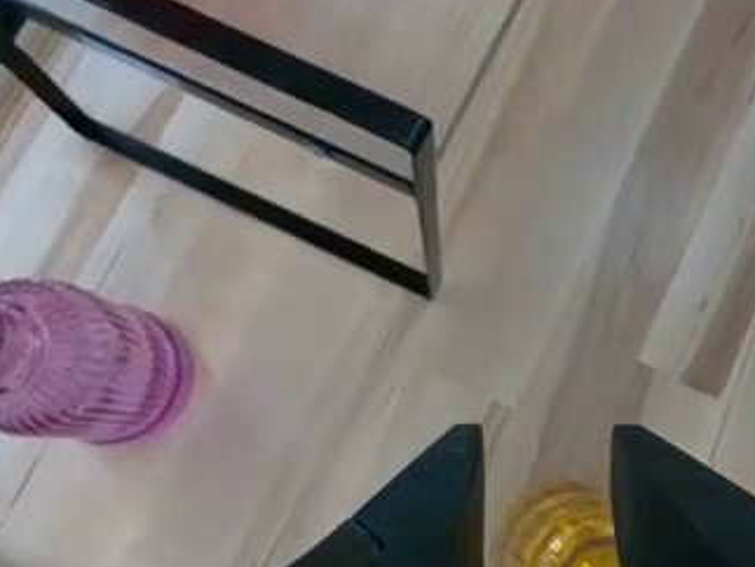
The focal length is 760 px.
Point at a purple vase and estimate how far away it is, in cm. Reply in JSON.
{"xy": [57, 364], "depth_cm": 27.5}
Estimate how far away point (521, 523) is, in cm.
33.4
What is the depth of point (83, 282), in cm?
37.4
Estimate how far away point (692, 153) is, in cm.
39.3
